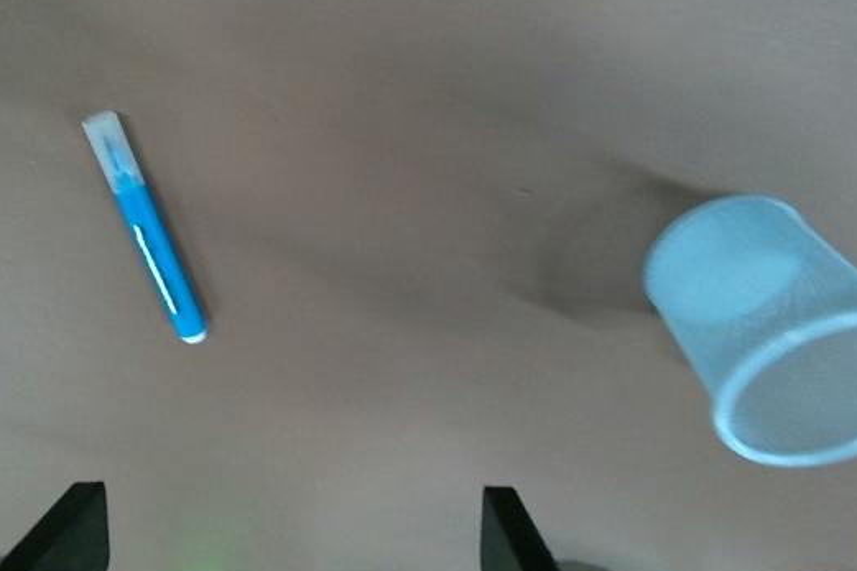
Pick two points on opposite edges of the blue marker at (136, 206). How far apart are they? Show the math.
True size ≈ 13.0 cm
Edge pixels: (97, 113), (194, 342)
Apparent size = √((194 - 97)² + (342 - 113)²) = 249 px
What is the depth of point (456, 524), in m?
0.475
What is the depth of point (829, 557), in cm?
50.5
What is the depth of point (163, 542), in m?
0.487
